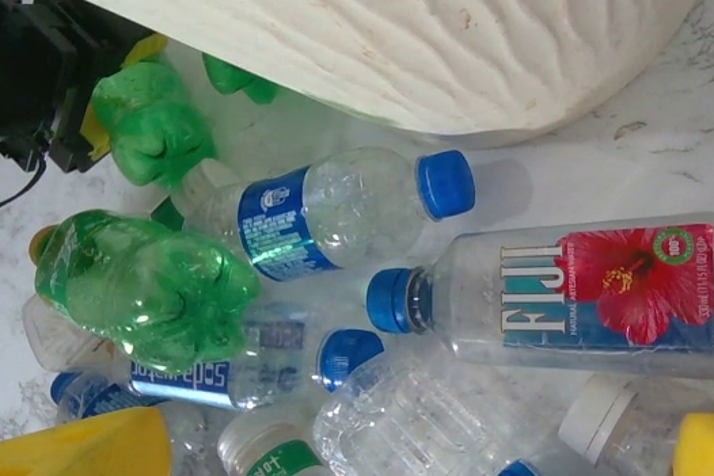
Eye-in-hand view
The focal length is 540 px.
Measured from the camera, the crushed green bottle at (162, 290) is 220 mm away.
The side-to-side move that centers the gripper on the Pocari Sweat bottle at (348, 209) is 35 mm to the left.
The approach depth from the fingertips to the Pocari Sweat bottle at (348, 209) is about 160 mm.
To reach the crushed green bottle at (162, 290), the hand has to go left.
